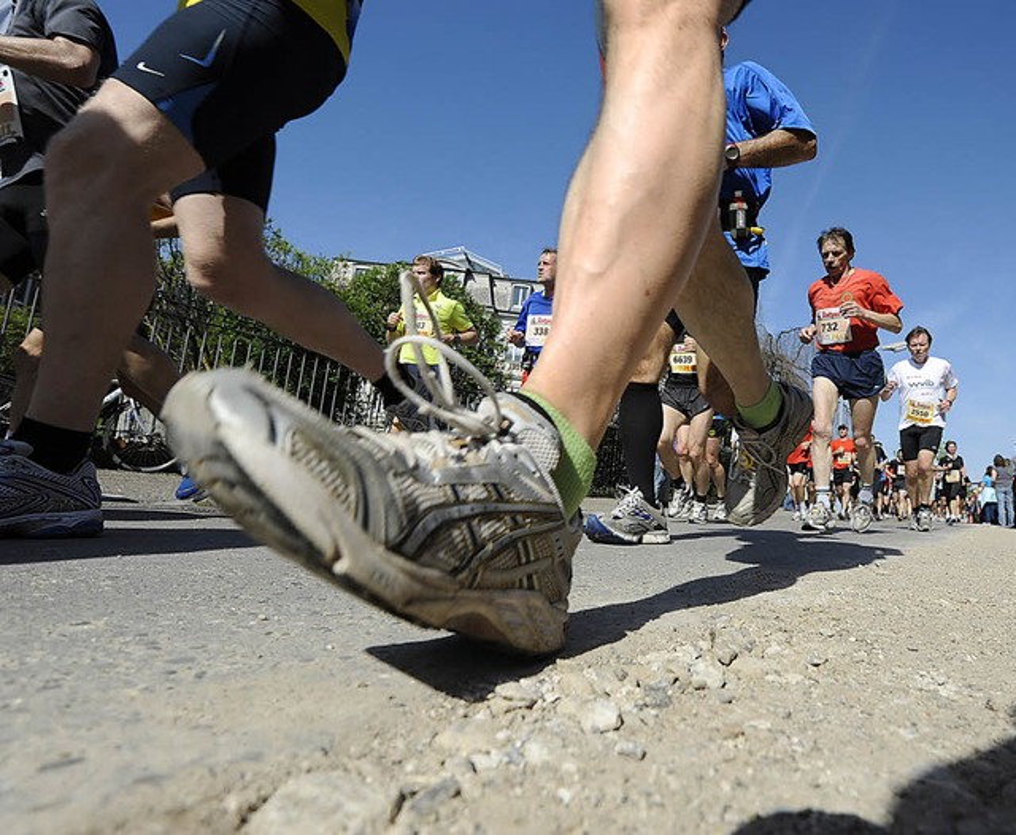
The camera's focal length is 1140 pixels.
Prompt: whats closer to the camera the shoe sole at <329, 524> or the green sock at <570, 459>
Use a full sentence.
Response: Measured from the camera, the closer of the shoe sole at <329, 524> and the green sock at <570, 459> is the shoe sole.

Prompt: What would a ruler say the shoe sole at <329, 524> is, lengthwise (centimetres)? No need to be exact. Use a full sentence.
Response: The length of the shoe sole at <329, 524> is about 27cm.

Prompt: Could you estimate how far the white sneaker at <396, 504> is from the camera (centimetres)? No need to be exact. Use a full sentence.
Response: Seen from the camera, the white sneaker at <396, 504> lies at a depth of 71cm.

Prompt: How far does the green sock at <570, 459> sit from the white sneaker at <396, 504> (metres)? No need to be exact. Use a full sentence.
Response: Taking depth into account, the white sneaker at <396, 504> and the green sock at <570, 459> are 0.20m apart.

